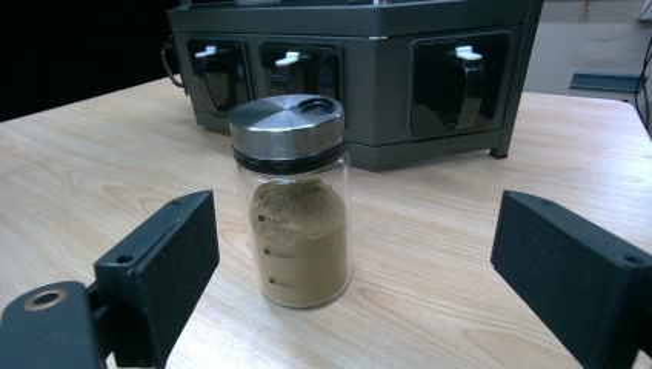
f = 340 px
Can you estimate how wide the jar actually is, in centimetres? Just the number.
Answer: 5.5
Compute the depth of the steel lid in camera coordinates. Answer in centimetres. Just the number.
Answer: 14.9
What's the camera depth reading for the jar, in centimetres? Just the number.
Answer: 15.2
